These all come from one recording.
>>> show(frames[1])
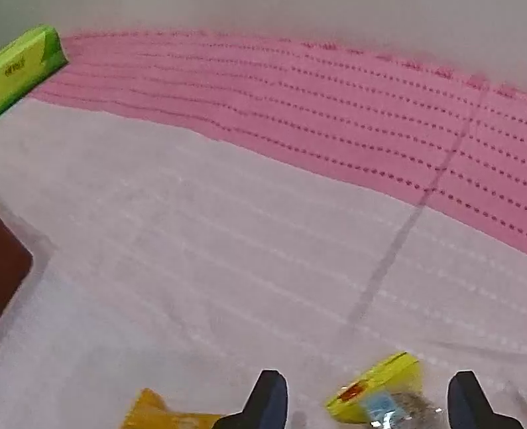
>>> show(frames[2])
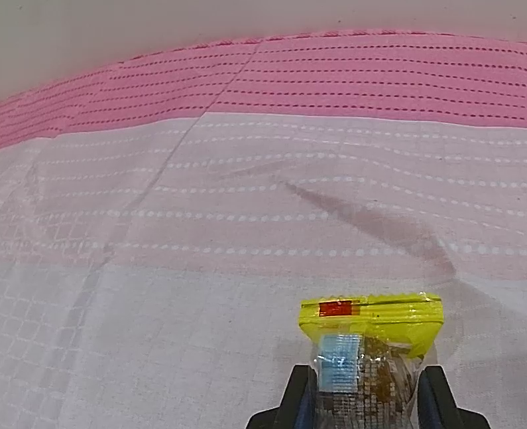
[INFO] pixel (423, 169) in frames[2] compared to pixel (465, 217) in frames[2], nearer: Pixel (465, 217) in frames[2]
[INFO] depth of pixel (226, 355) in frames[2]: 13.5cm
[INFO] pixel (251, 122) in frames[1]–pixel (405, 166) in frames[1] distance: 11.6cm
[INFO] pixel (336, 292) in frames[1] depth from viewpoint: 18.8cm
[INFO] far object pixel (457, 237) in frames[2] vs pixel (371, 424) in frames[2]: Pixel (457, 237) in frames[2]
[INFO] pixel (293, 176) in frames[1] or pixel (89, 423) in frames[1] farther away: Pixel (293, 176) in frames[1]
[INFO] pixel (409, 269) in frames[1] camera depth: 18.7cm
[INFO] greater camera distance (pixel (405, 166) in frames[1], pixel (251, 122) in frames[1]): Pixel (251, 122) in frames[1]
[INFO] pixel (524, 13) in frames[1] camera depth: 21.7cm
